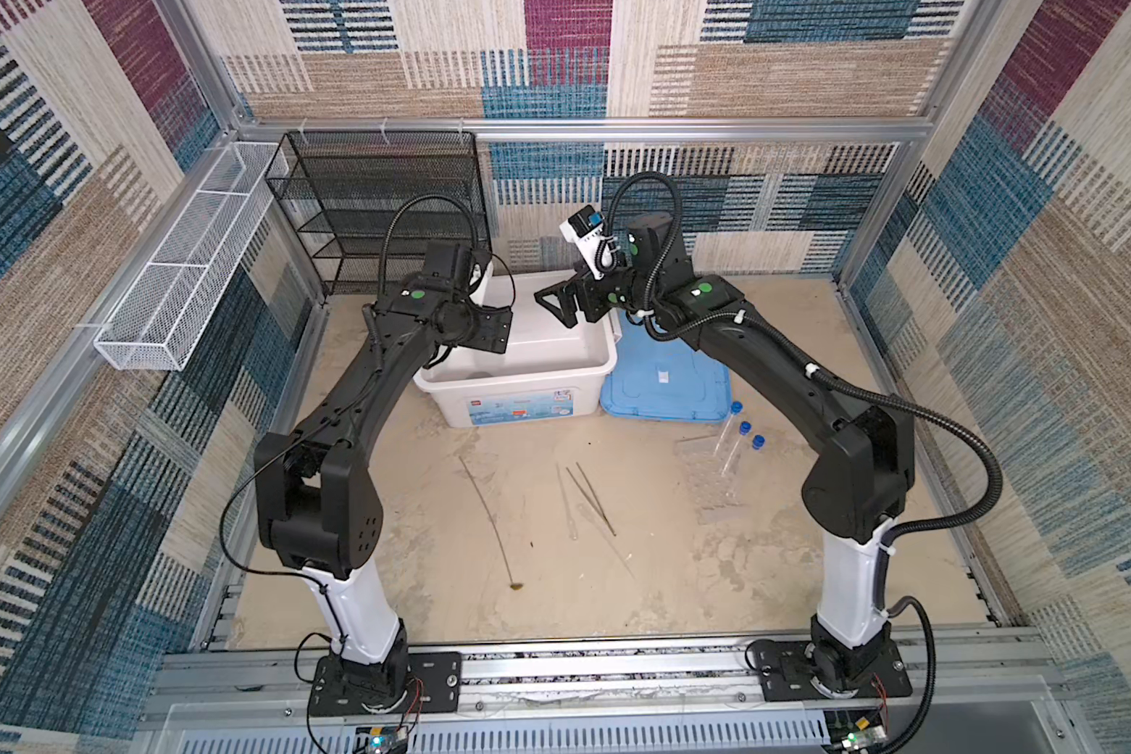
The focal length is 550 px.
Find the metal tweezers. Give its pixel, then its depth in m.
(599, 509), 0.901 m
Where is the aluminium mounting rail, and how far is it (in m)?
(685, 681), 0.755 m
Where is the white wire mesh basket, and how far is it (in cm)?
(161, 325), 71.1 cm
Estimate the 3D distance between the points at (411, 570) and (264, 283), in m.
0.607
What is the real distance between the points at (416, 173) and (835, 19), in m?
0.753
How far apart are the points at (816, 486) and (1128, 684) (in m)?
0.522
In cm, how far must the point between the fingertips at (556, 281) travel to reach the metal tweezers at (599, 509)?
37.9
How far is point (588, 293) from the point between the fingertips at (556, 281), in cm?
10.9
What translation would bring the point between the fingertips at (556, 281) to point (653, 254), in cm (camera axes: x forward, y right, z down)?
-16.8, 11.9, -1.7
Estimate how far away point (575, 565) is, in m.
0.856
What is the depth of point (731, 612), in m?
0.804
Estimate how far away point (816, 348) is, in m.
1.133
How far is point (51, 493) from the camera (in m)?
0.607
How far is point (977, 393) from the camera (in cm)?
89.0
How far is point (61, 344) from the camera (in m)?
0.622
